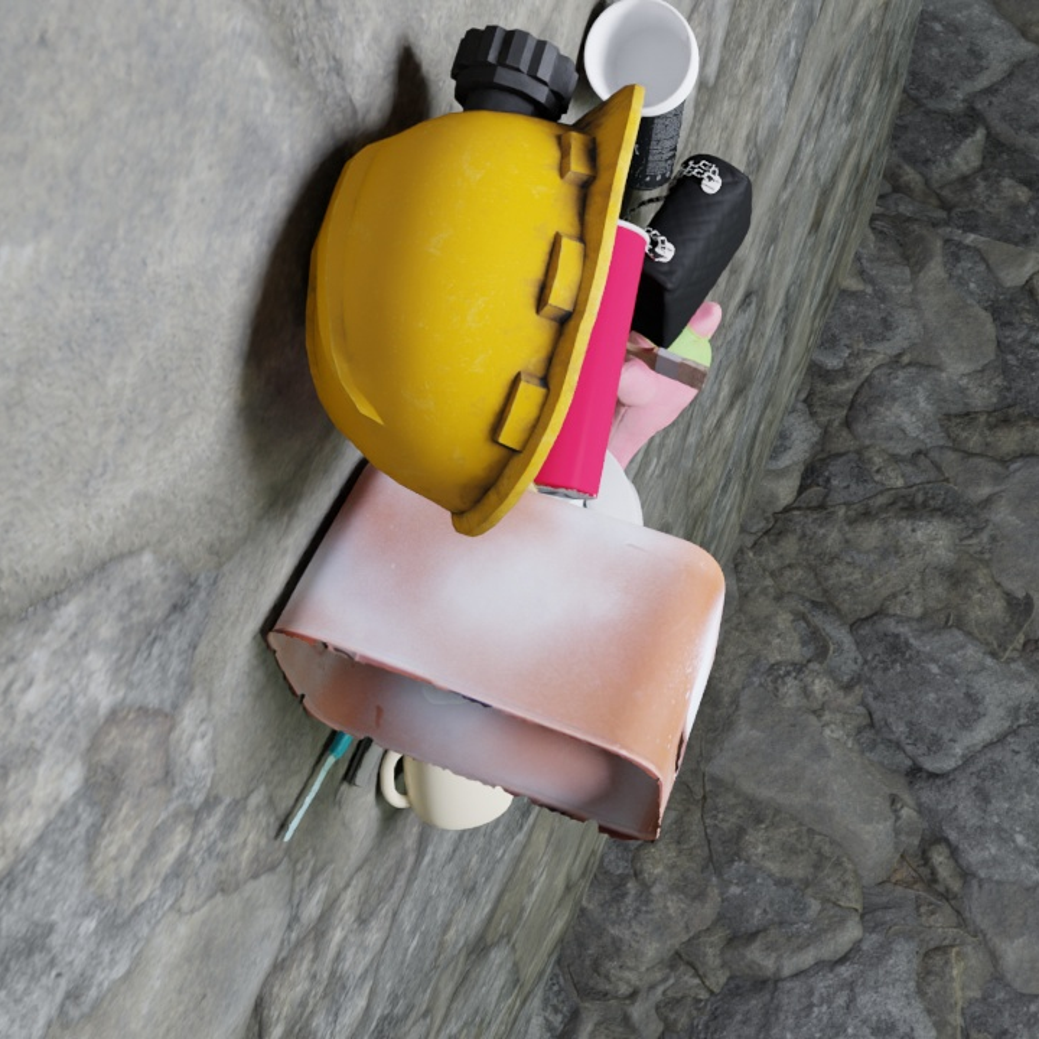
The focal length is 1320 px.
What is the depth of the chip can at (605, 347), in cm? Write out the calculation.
Edges: (645, 236), (561, 497)
Actual size across the line of sight ≈ 22.3 cm
Apparent size = √((645 − 561)² + (497 − 236)²) = 274 px
Distance from the camera = focal length × actual size ÷ apparent size = 1320 × 22.3 ÷ 274 = 107.4 cm
